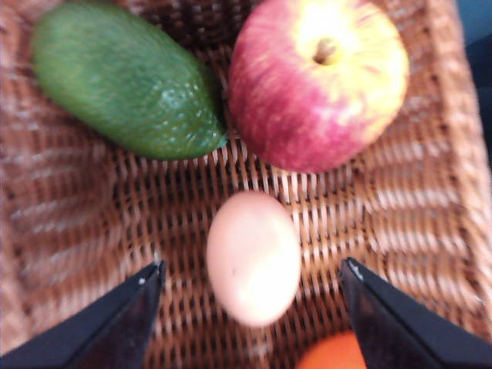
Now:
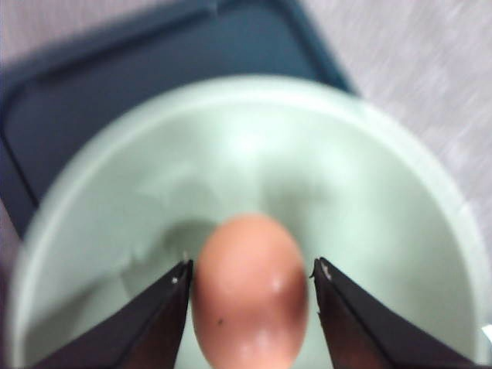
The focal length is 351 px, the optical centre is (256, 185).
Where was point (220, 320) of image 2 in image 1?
moved
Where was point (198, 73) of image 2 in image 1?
out of view
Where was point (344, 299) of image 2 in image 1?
on the gripper
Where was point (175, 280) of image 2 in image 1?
on the gripper
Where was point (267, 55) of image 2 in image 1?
out of view
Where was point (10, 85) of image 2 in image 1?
out of view
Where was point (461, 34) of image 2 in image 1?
out of view
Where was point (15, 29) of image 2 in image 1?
out of view
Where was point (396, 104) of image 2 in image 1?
out of view
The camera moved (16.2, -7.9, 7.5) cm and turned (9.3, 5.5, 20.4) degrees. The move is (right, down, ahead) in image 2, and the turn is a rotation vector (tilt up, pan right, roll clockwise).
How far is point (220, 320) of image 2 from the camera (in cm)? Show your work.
Same point in image 1: it moved, so can't triangulate
Estimated depth ≈ 9.6 cm
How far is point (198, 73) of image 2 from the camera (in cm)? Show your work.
Same point in image 1: out of view, so can't triangulate
Estimated depth ≈ 18.1 cm
